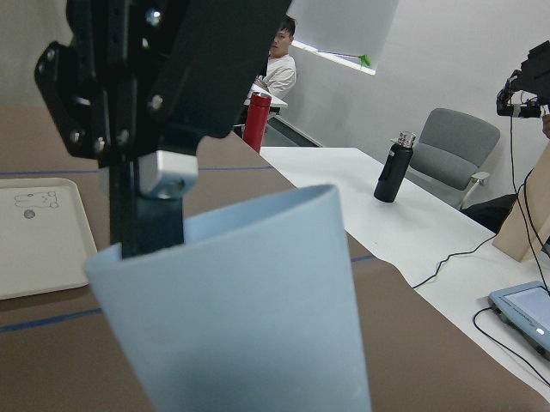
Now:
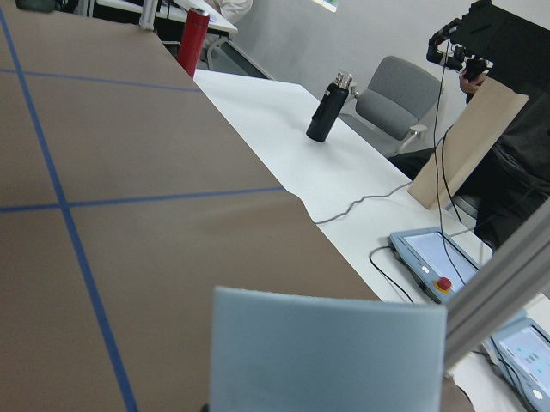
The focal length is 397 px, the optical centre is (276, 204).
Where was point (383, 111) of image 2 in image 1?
[439, 162]
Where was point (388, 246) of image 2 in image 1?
[490, 308]
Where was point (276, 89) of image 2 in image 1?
[336, 156]
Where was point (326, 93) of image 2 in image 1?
[391, 153]
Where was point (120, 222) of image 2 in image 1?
hidden
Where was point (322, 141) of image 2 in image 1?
[392, 201]
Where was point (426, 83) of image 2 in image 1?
[480, 130]
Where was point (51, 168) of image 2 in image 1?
hidden
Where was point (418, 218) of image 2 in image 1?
[513, 272]
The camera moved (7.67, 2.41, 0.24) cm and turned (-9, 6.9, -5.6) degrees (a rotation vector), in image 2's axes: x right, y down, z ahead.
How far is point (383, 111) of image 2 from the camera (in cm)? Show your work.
Same point in image 1: (439, 162)
Lens distortion: small
With the camera's turn undone = (439, 162) rotated by (9, -6.9, 5.6) degrees = (395, 114)
Parallax in x = 395 − 383 = 12 px
Pixels from centre = 395 − 276 = 119 px
Depth = (focal length × move right − pixels from centre × move ahead) ÷ parallax = (397 × 7.67 − 119 × 0.24) ÷ 12 = (3044.99 − 28.56) ÷ 12 = 3016.43 ÷ 12 = 251.4 cm
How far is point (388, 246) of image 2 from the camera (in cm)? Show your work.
Same point in image 1: (490, 308)
Lens distortion: small
With the camera's turn undone = (490, 308) rotated by (9, -6.9, 5.6) degrees = (419, 256)
Parallax in x = 419 − 388 = 31 px
Pixels from centre = 419 − 276 = 143 px
Depth = (focal length × move right − pixels from centre × move ahead) ÷ parallax = (397 × 7.67 − 143 × 0.24) ÷ 31 = (3044.99 − 34.32) ÷ 31 = 3010.67 ÷ 31 = 97.1 cm
